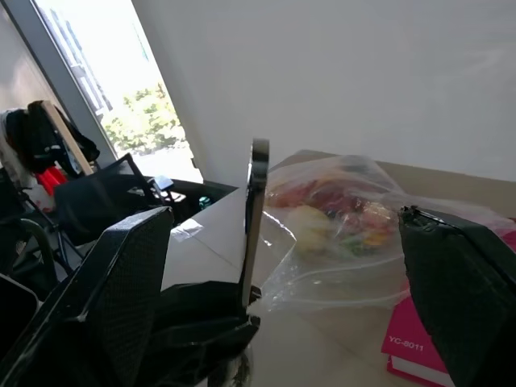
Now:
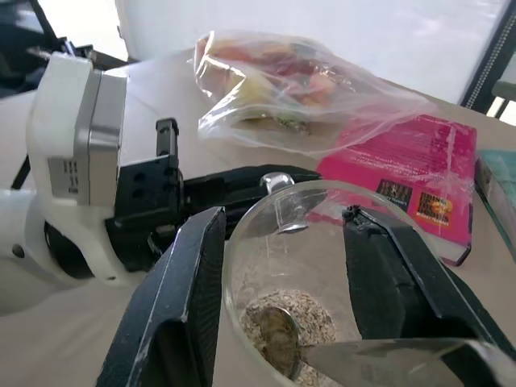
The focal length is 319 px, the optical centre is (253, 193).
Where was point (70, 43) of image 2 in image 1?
[157, 184]
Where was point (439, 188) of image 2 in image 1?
out of view
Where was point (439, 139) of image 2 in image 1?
out of view
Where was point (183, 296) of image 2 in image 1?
on the gripper
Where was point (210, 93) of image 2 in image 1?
[269, 244]
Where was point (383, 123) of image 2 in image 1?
hidden
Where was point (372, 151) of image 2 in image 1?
hidden
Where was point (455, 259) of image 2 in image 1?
out of view
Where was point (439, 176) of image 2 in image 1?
out of view
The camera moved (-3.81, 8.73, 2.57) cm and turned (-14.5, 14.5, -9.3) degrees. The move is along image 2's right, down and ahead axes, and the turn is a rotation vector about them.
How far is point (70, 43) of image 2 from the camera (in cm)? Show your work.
In image 1: (157, 184)
Lens distortion: small
Without the rotation = (157, 184) rotated by (14.5, -14.5, 9.3) degrees = (62, 68)
Parallax in y = 68 - 43 = 25 px
Pixels from centre = 68 - 193 = -125 px
Depth = (focal length · move down - pixels from centre · move ahead) / parallax = (319 · 8.73 - (-125) · 2.57) / 25 = (2784.87 - (-321.25)) / 25 = 3106.12 / 25 = 124.2 cm
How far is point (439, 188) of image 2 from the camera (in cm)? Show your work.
In image 1: out of view, so can't triangulate
Depth ≈ 33.1 cm
